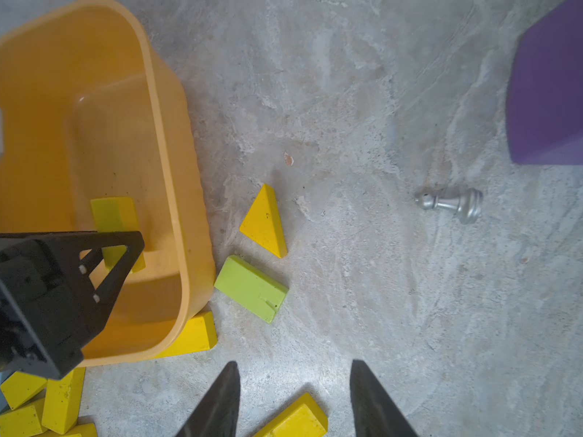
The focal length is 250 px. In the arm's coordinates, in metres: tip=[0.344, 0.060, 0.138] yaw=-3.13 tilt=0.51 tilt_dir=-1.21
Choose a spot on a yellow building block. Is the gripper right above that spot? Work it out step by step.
Yellow building block: at (19, 422)
Where the gripper would land: (324, 294)
Gap right in the picture ~ -0.331 m
Gap up in the picture ~ -0.143 m
Picture right, in the arm's axes = (cos(yaw), sin(yaw)) = (cos(-3.13), sin(-3.13)) = (-1.000, -0.012)
Picture up, in the arm's axes = (-sin(yaw), cos(yaw)) = (0.012, -1.000)
Move = gap right * picture right + gap up * picture up = -0.331 * (-1.000, -0.012) + (-0.143) * (0.012, -1.000) = (0.329, 0.147) m
Goal = tip + move = (0.344, 0.060) + (0.329, 0.147) = (0.673, 0.207) m
Distance to move = sqrt(0.329**2 + 0.147**2) = 0.360 m
Lined up (within 0.02 m)? 0.360 >= 0.02, so no
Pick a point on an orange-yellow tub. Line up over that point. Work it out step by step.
Orange-yellow tub: at (90, 97)
Where the gripper would land: (324, 294)
Gap right in the picture ~ -0.231 m
Gap up in the picture ~ 0.177 m
Picture right, in the arm's axes = (cos(yaw), sin(yaw)) = (cos(-3.13), sin(-3.13)) = (-1.000, -0.012)
Picture up, in the arm's axes = (-sin(yaw), cos(yaw)) = (0.012, -1.000)
Move = gap right * picture right + gap up * picture up = -0.231 * (-1.000, -0.012) + 0.177 * (0.012, -1.000) = (0.233, -0.174) m
Goal = tip + move = (0.344, 0.060) + (0.233, -0.174) = (0.577, -0.114) m
Distance to move = sqrt(0.233**2 + (-0.174)**2) = 0.291 m
Already lined up (within 0.02 m)? 0.291 >= 0.02, so no
